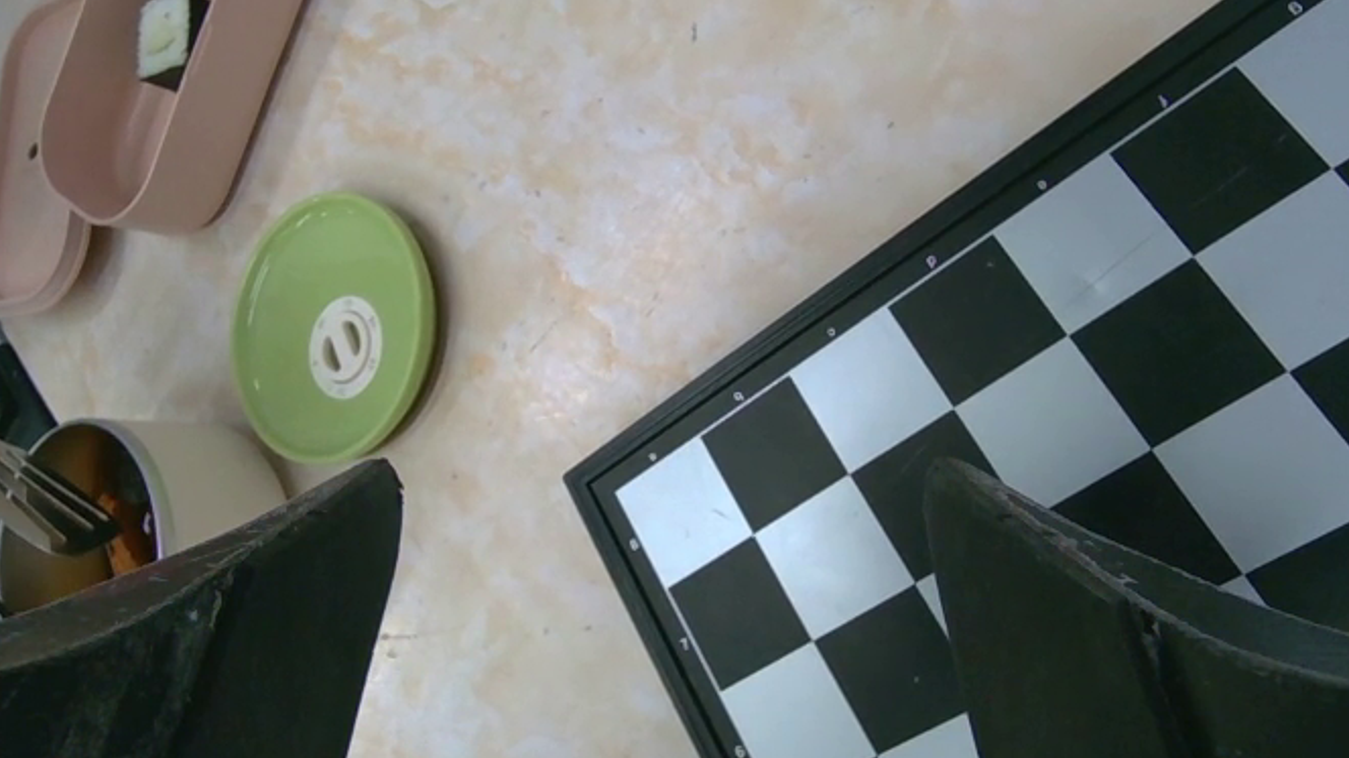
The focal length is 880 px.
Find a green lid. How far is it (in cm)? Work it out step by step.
Position in the image: (334, 328)
Edge pixels: (333, 196), (333, 460)
Size in pixels = 460 - 196 = 264 px
Physical size ≈ 11.2 cm
Distance = focal length * physical size / size in pixels = 880 * 11.2 / 264 = 37.3 cm
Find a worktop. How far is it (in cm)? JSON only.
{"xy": [634, 110], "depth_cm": 32.7}
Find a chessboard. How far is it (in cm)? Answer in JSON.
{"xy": [1244, 273], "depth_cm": 21.7}
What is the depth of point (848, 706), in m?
0.252
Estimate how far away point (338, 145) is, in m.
0.396
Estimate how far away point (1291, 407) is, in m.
0.210
